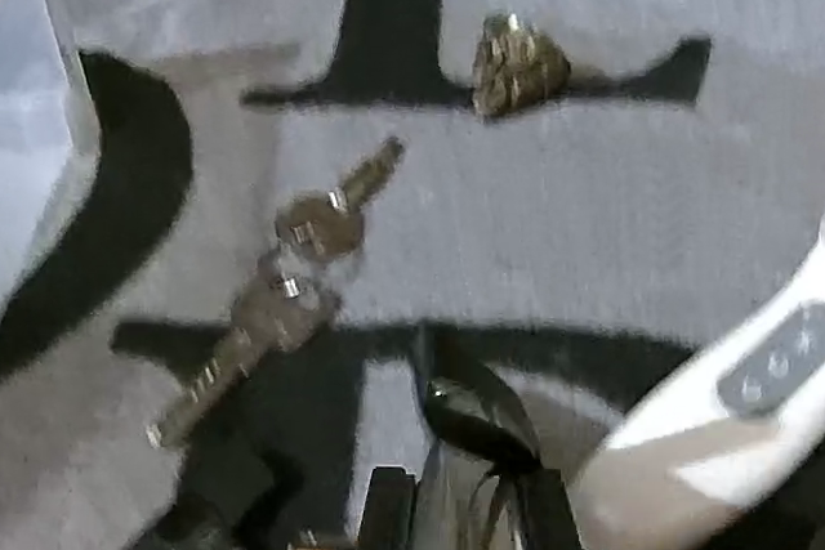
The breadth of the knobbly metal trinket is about 3.3 cm.
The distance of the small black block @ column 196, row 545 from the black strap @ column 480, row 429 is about 7.3 cm.
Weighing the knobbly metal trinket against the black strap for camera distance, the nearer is the black strap.
